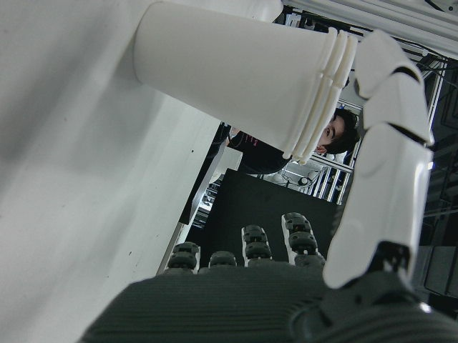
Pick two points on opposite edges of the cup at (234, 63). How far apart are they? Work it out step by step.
Physical size ≈ 11.8 cm
Endpoints: (138, 26), (336, 103)
Apparent size = √((336 - 138)² + (103 - 26)²) = 212 px
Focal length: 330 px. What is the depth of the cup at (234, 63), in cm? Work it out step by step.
Depth = focal length × physical size / apparent size = 330 × 11.8 / 212 = 18.4 cm
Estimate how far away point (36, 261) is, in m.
0.17
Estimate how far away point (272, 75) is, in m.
0.17
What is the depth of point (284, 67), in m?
0.17
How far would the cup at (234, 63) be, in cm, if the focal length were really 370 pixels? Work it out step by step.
Depth = focal length × physical size / apparent size = 370 × 11.8 / 212 = 20.6 cm
